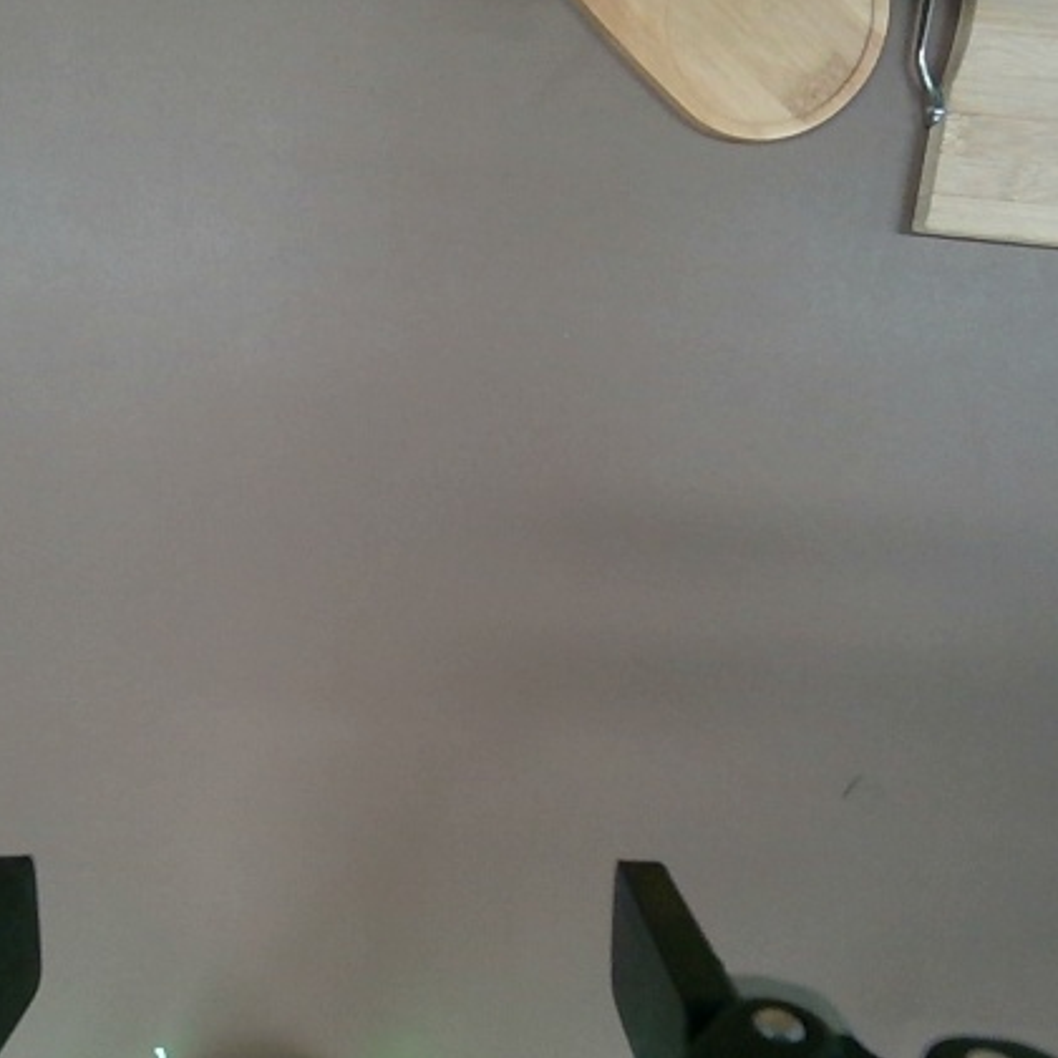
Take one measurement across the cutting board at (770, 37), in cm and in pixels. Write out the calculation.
True size ≈ 15.9 cm
Edges: (608, 37), (882, 37)
Size in pixels = 882 - 608 = 274 px
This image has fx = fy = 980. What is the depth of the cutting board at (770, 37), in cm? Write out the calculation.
Depth = focal length × true size / size in pixels = 980 × 15.9 / 274 = 56.9 cm
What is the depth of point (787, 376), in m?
0.606
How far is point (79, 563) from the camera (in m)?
0.632
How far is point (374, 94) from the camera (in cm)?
57.7
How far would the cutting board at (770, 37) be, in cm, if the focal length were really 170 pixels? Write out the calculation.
Depth = focal length × true size / size in pixels = 170 × 15.9 / 274 = 9.9 cm
